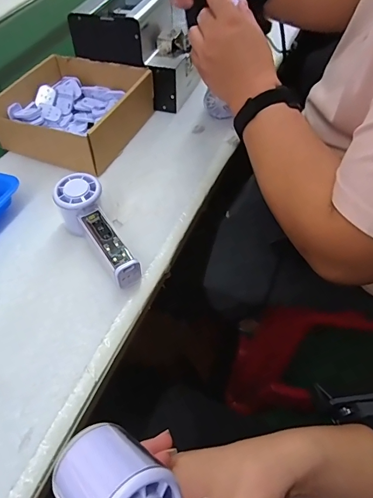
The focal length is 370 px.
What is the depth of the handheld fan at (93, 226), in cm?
43.6
